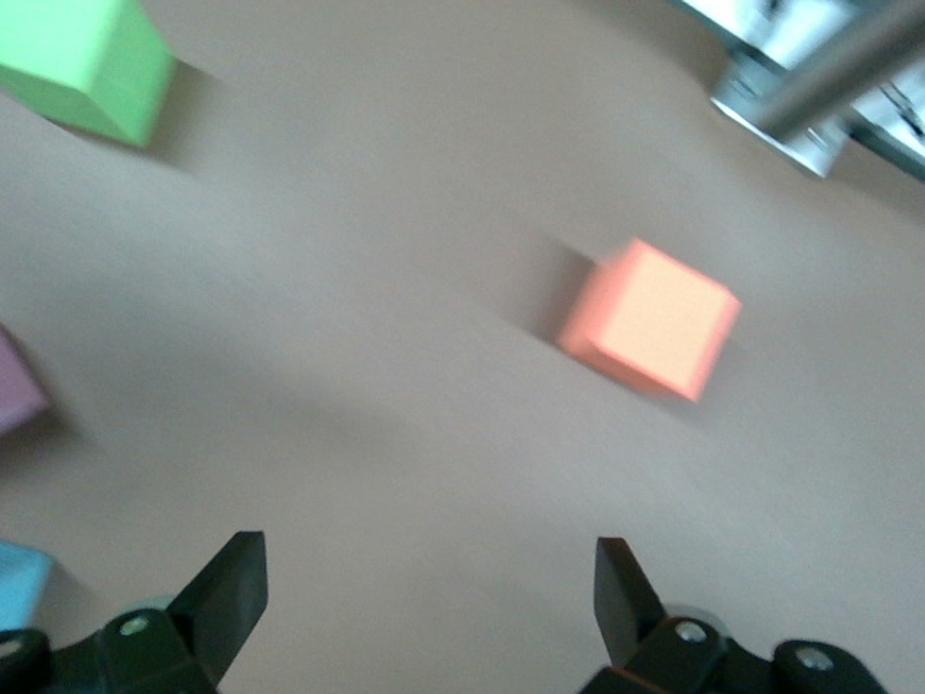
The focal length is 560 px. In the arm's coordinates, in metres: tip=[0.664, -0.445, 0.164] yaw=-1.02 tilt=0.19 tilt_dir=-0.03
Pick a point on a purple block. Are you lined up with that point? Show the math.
Purple block: at (23, 398)
Going straight down, the gripper lands at: (421, 478)
Gap right in the picture ≈ -0.214 m
Gap up in the picture ≈ 0.051 m
Picture right, in the arm's axes = (cos(yaw), sin(yaw)) = (cos(-1.02), sin(-1.02)) = (0.523, -0.852)
Picture up, in the arm's axes = (-sin(yaw), cos(yaw)) = (0.852, 0.523)
Move = gap right * picture right + gap up * picture up = -0.214 * (0.523, -0.852) + 0.051 * (0.852, 0.523) = (-0.068, 0.209) m
Goal = tip + move = (0.664, -0.445) + (-0.068, 0.209) = (0.596, -0.236) m
Length of the move = sqrt((-0.068)^2 + 0.209^2) = 0.220 m
Lined up (within 0.02 m)? 0.220 >= 0.02, so no
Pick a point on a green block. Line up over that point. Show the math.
Green block: at (88, 64)
Going straight down, the gripper lands at: (421, 478)
Gap right in the picture ≈ -0.159 m
Gap up in the picture ≈ 0.213 m
Picture right, in the arm's axes = (cos(yaw), sin(yaw)) = (cos(-1.02), sin(-1.02)) = (0.523, -0.852)
Picture up, in the arm's axes = (-sin(yaw), cos(yaw)) = (0.852, 0.523)
Move = gap right * picture right + gap up * picture up = -0.159 * (0.523, -0.852) + 0.213 * (0.852, 0.523) = (0.098, 0.247) m
Goal = tip + move = (0.664, -0.445) + (0.098, 0.247) = (0.762, -0.198) m
Length of the move = sqrt(0.098^2 + 0.247^2) = 0.266 m
Lined up already (within 0.02 m)? 0.266 >= 0.02, so no
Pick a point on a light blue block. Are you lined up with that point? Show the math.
Light blue block: at (23, 564)
Going straight down, the gripper lands at: (421, 478)
Gap right in the picture ≈ -0.211 m
Gap up in the picture ≈ -0.036 m
Picture right, in the arm's axes = (cos(yaw), sin(yaw)) = (cos(-1.02), sin(-1.02)) = (0.523, -0.852)
Picture up, in the arm's axes = (-sin(yaw), cos(yaw)) = (0.852, 0.523)
Move = gap right * picture right + gap up * picture up = -0.211 * (0.523, -0.852) + (-0.036) * (0.852, 0.523) = (-0.141, 0.161) m
Goal = tip + move = (0.664, -0.445) + (-0.141, 0.161) = (0.523, -0.284) m
Length of the move = sqrt((-0.141)^2 + 0.161^2) = 0.214 m
Lined up (within 0.02 m)? 0.214 >= 0.02, so no
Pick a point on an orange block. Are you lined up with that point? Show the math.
Orange block: at (651, 324)
Going straight down, the gripper lands at: (421, 478)
Gap right in the picture ≈ 0.115 m
Gap up in the picture ≈ 0.082 m
Picture right, in the arm's axes = (cos(yaw), sin(yaw)) = (cos(-1.02), sin(-1.02)) = (0.523, -0.852)
Picture up, in the arm's axes = (-sin(yaw), cos(yaw)) = (0.852, 0.523)
Move = gap right * picture right + gap up * picture up = 0.115 * (0.523, -0.852) + 0.082 * (0.852, 0.523) = (0.130, -0.055) m
Goal = tip + move = (0.664, -0.445) + (0.130, -0.055) = (0.794, -0.500) m
Length of the move = sqrt(0.130^2 + (-0.055)^2) = 0.141 m
Lined up (within 0.02 m)? 0.141 >= 0.02, so no
